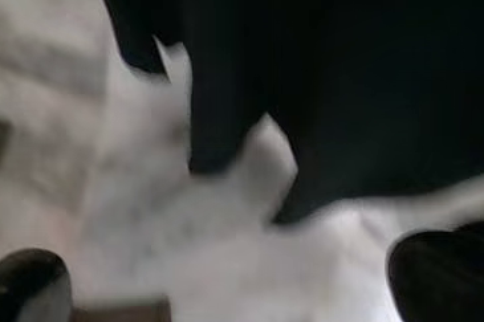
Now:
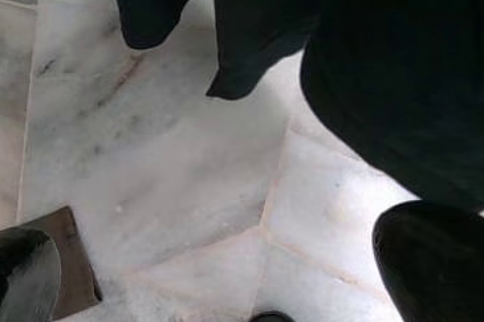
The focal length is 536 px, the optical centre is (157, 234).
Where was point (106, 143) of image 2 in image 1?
[158, 246]
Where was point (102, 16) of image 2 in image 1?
[163, 122]
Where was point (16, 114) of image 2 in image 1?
[71, 204]
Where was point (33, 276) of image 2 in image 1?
on the gripper
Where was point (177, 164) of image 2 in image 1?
[226, 275]
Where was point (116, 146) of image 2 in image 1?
[167, 249]
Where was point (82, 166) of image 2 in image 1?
[131, 264]
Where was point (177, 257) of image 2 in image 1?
out of view
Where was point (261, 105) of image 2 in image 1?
[317, 228]
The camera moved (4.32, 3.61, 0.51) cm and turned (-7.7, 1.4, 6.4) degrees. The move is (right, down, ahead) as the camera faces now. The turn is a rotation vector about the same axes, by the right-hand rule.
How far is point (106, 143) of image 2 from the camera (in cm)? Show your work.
Match in image 1: (158, 246)
Lens distortion: small
With the camera's turn undone = (158, 246) rotated by (7.7, -1.4, -6.4) degrees = (142, 174)
Disparity in x = 142 − 106 = 36 px
Pixels from centre = 142 − 157 = -15 px
Depth = (focal length × move right − pixels from centre × move ahead) ÷ disparity = (536 × 4.32 − (-15) × 0.51) ÷ 36 = (2315.52 − (-7.65)) ÷ 36 = 2323.17 ÷ 36 = 64.5 cm
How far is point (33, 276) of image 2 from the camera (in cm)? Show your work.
Match in image 1: it moves with the camera, so can't triangulate
Depth by eye ≈ 8.7 cm
